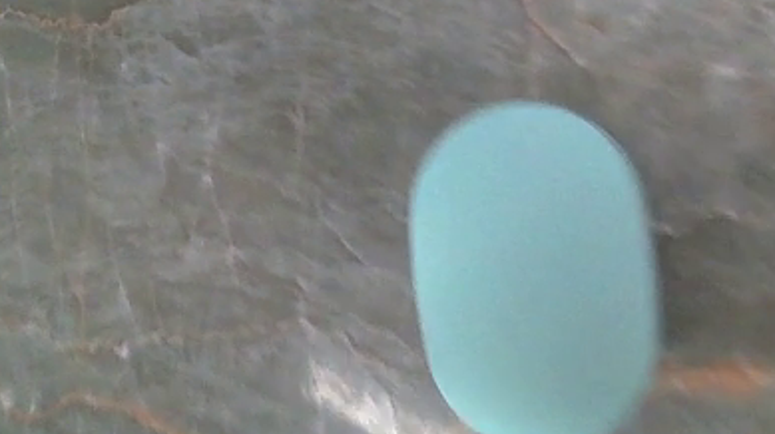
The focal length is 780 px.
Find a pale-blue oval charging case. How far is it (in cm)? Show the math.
Location: (530, 239)
Opposite edges: (415, 298), (654, 258)
Size in the image = √((654 - 415)² + (298 - 258)²) = 242 px
Actual size ≈ 4.2 cm
Depth = focal length × actual size / size in the image = 780 × 4.2 / 242 = 13.5 cm
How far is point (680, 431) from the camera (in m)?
0.149
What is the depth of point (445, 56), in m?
0.156
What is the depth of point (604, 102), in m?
0.148
